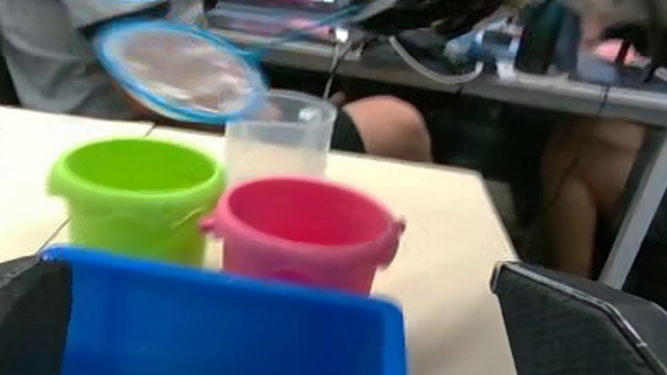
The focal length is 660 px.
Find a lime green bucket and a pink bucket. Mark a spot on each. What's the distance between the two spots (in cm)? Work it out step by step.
Lime green bucket: pixel (136, 195), depth ≈ 39.2 cm
Pink bucket: pixel (339, 250), depth ≈ 36.0 cm
Offset in the image plane ≈ 12.2 cm
Depth offset = 39.2 − 36.0 = 3.2 cm
Distance = √(offset in the image plane² + depth offset²) = √(12.2² + 3.2²) = 12.6 cm
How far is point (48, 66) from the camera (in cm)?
97.9
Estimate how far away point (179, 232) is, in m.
0.407
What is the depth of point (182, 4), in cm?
105.5
